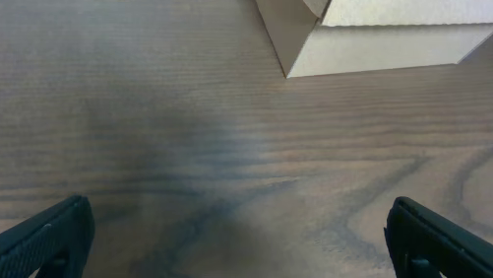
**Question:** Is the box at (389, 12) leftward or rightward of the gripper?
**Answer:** Right, that's it.

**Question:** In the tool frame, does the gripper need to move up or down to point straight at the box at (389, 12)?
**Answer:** It's up.

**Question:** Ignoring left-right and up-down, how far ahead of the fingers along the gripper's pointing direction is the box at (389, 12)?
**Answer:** 14.4 cm more.

